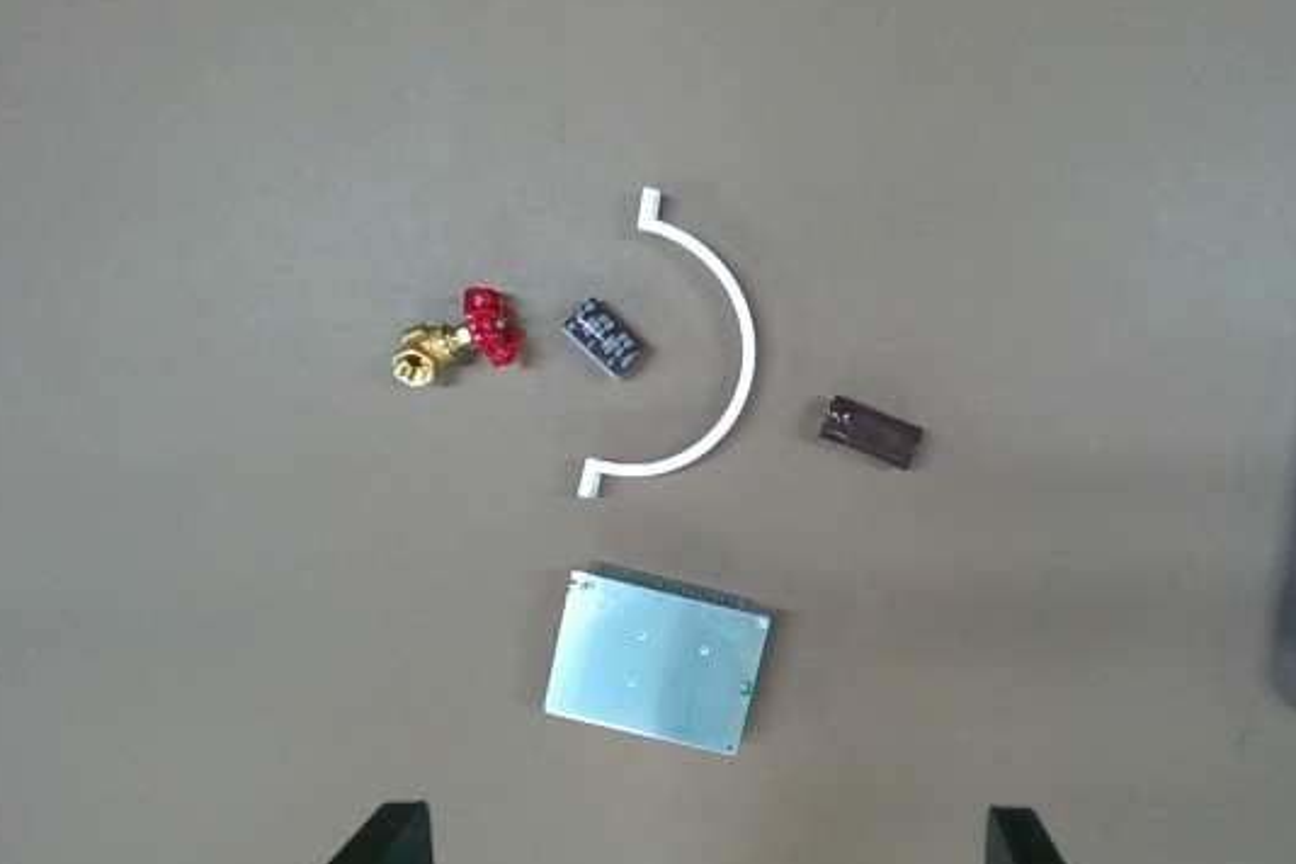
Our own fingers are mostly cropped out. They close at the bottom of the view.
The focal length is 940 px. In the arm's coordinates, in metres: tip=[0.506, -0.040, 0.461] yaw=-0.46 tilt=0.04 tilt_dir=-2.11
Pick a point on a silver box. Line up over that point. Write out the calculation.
Silver box: at (654, 651)
Where the gripper would land: (755, 506)
Error right in the picture ≈ -0.067 m
Error up in the picture ≈ -0.089 m
Picture right, in the arm's axes = (cos(yaw), sin(yaw)) = (cos(-0.46), sin(-0.46)) = (0.896, -0.444)
Picture up, in the arm's axes = (-sin(yaw), cos(yaw)) = (0.444, 0.896)
Move = error right × picture right + error up × picture up = -0.067 × (0.896, -0.444) + (-0.089) × (0.444, 0.896) = (-0.100, -0.050) m
Goal = tip + move = (0.506, -0.040) + (-0.100, -0.050) = (0.406, -0.090) m
Length of the move = √((-0.100)² + (-0.050)²) = 0.112 m
Already lined up (within 0.02 m)? 0.112 ≥ 0.02, so no
